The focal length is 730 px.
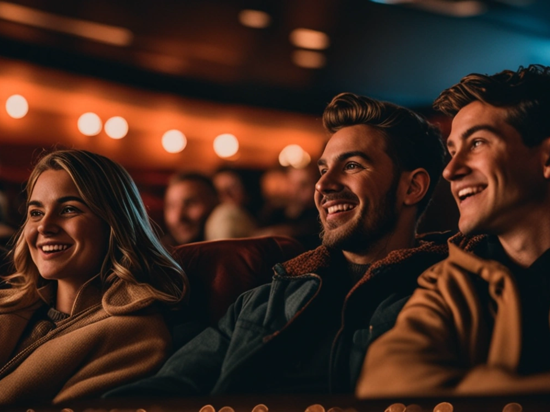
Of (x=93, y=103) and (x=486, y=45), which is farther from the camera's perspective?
(x=93, y=103)

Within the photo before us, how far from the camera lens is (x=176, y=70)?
696 centimetres

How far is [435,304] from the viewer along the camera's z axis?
125cm

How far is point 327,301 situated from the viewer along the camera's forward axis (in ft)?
5.01

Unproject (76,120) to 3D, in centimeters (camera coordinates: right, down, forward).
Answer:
(-186, -80, 675)

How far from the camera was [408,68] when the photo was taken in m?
6.32

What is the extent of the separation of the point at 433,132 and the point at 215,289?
644 mm

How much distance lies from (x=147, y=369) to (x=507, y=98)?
3.01 ft

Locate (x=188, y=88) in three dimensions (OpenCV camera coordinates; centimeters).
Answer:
(-86, -117, 720)

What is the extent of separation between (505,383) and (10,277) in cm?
125

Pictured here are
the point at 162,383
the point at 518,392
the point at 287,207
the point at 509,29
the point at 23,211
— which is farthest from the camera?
the point at 509,29

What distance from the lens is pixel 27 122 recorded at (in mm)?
6490

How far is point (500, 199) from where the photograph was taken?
1.28 metres

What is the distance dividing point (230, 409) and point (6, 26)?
5.29 meters

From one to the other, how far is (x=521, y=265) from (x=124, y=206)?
922 mm

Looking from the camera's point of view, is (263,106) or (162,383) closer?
(162,383)

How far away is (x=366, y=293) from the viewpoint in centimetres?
146

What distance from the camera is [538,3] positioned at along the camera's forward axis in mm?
5165

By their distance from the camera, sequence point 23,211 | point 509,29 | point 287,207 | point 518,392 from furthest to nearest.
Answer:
point 509,29 > point 287,207 > point 23,211 > point 518,392

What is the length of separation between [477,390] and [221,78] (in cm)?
636

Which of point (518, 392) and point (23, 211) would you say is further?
point (23, 211)

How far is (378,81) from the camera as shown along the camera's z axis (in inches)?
266

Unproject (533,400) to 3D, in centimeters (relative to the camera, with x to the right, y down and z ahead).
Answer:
(37, 28, 104)
